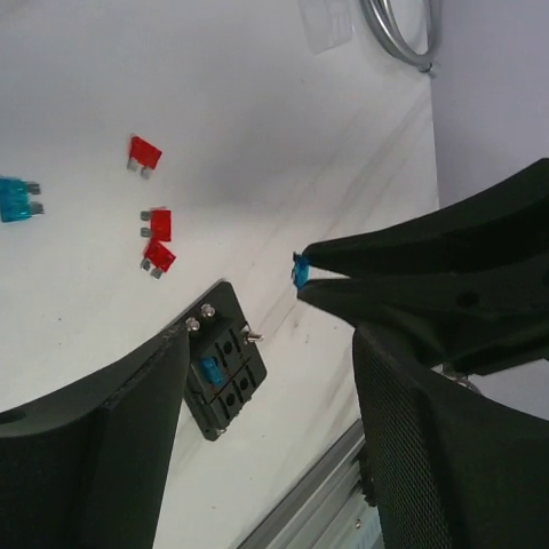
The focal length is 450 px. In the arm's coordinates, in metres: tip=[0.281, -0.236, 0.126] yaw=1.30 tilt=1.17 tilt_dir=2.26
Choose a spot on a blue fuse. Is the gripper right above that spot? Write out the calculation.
Blue fuse: at (14, 193)
Where the gripper would land: (64, 310)
Error right in the image ≈ -0.024 m
Error up in the image ≈ 0.054 m
Image right, in the arm's axes = (cos(yaw), sin(yaw)) = (cos(1.30), sin(1.30)) = (0.267, 0.964)
Image up, in the arm's axes = (-sin(yaw), cos(yaw)) = (-0.964, 0.267)
Move = error right × image right + error up × image up = -0.024 × (0.267, 0.964) + 0.054 × (-0.964, 0.267) = (-0.058, -0.009) m
Target = tip + move = (0.281, -0.236) + (-0.058, -0.009) = (0.223, -0.245) m
Distance to move = √((-0.058)² + (-0.009)²) = 0.059 m
Lined up (within 0.02 m)? 0.059 ≥ 0.02, so no
